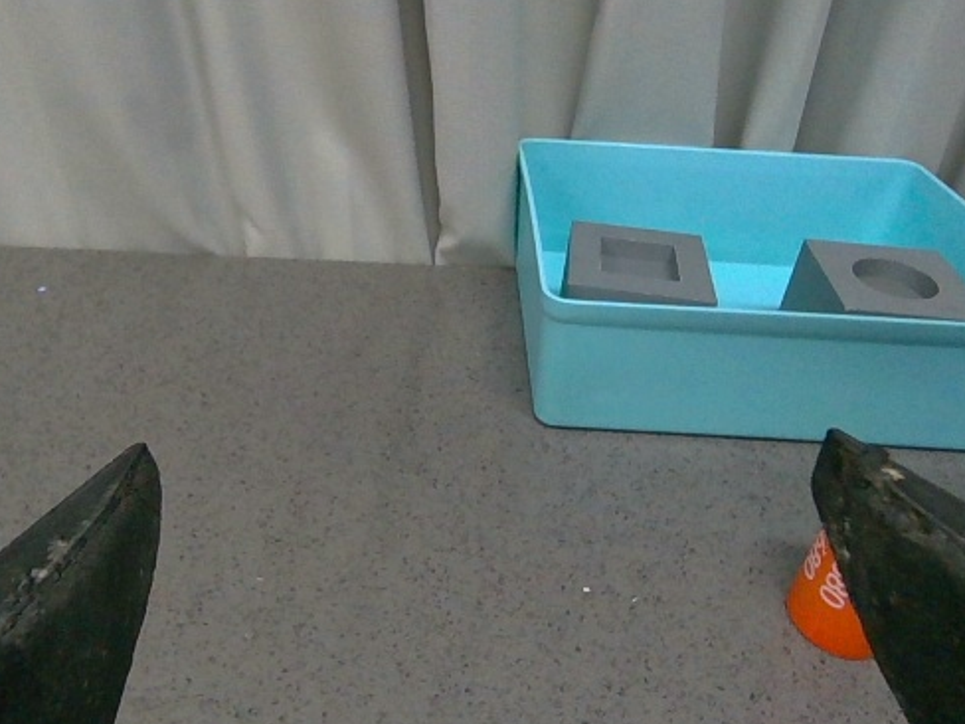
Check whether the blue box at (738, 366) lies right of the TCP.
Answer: Yes.
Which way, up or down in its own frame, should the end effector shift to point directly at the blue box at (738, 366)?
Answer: Down.
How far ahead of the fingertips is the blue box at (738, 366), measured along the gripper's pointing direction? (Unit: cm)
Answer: 30.5 cm.
